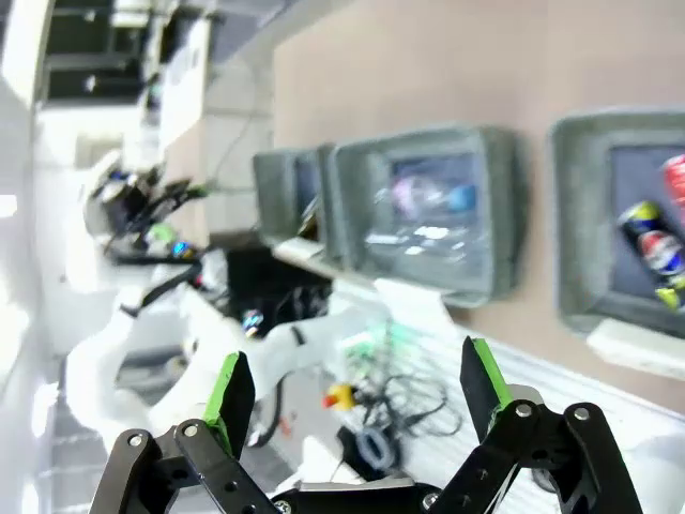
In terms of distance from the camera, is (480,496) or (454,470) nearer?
(480,496)

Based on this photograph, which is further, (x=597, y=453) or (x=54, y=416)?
(x=54, y=416)

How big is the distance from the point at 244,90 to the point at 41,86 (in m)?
4.446

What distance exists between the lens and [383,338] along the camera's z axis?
0.952 meters

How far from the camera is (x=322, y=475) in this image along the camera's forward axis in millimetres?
1090

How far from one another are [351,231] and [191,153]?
161.8cm

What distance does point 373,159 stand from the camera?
0.651m

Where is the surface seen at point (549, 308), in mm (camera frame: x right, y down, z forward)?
(267, 57, 452)

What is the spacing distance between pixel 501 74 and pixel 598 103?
0.150 meters

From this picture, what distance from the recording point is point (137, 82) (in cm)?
477.3

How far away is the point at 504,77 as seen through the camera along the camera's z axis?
1.500 feet

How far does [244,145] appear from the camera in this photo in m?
2.103

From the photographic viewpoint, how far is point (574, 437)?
87mm

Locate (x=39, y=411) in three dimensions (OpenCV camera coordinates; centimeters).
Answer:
(-361.3, 175.5, 340.3)

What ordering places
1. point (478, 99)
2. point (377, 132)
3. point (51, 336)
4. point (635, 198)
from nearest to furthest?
point (635, 198) → point (478, 99) → point (377, 132) → point (51, 336)

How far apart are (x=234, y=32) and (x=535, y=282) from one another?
407.5 centimetres

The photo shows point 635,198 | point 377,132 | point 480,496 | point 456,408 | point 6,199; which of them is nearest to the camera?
point 480,496

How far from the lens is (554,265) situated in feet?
1.161

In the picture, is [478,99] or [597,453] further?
[478,99]

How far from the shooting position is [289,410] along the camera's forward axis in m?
3.283

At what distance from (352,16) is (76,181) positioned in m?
5.473

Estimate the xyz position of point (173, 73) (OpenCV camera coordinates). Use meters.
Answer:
(-1.112, -1.262, 2.204)

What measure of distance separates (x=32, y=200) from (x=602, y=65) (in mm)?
6161
